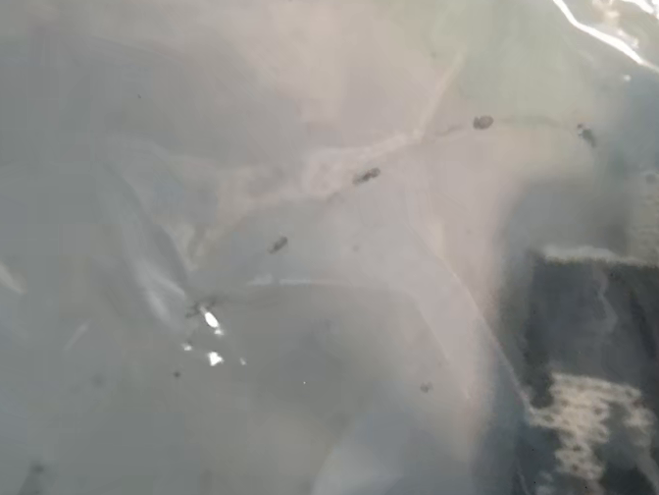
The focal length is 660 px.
The camera's distance to pixel x=611, y=210 comes out to 0.112 m.
Pixel x=102, y=64 lies at roughly 0.094 m from the camera.
From the lens, pixel x=652, y=448 is about 0.097 m away.
Along the camera's viewing axis, pixel x=590, y=30 is 0.112 m out.
Pixel x=139, y=16 has a depth from the camera of 0.095 m.
Pixel x=139, y=16 and pixel x=590, y=30 are 0.073 m apart.
